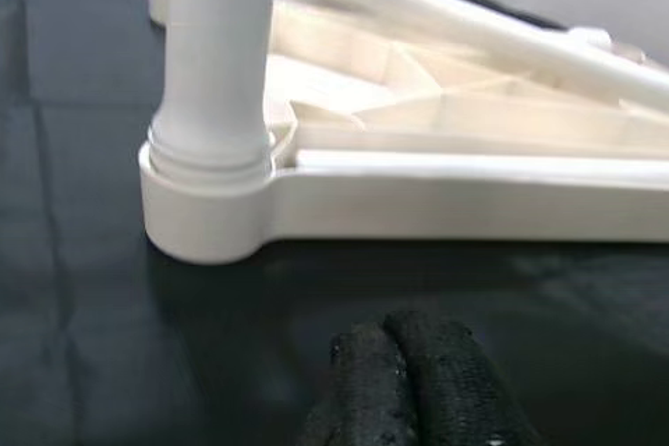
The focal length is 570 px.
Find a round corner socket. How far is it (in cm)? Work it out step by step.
Position in the image: (206, 225)
Endpoints: (143, 197), (269, 221)
Apparent size = sqrt((269 - 143)**2 + (221 - 197)**2) = 128 px
True size ~ 5.2 cm
Depth = focal length * true size / apparent size = 570 * 5.2 / 128 = 23.2 cm
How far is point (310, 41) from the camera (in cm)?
45.3
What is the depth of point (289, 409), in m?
0.19
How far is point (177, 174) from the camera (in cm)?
21.5
